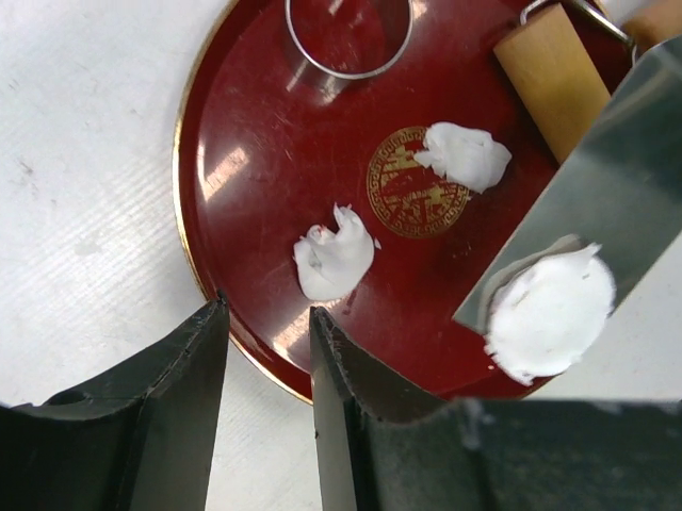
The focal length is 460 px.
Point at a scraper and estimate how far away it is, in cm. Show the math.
Location: (644, 170)
Edges: (573, 150), (679, 233)
Apparent size = √((679 - 573)² + (233 - 150)²) = 135 px
Actual size ≈ 5.8 cm
Distance from the camera = focal length · actual size / apparent size = 460 · 5.8 / 135 = 19.8 cm
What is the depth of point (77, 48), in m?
0.26
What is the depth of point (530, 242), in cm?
20.1
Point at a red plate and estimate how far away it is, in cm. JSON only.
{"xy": [286, 151], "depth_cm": 27.7}
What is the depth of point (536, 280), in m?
0.20
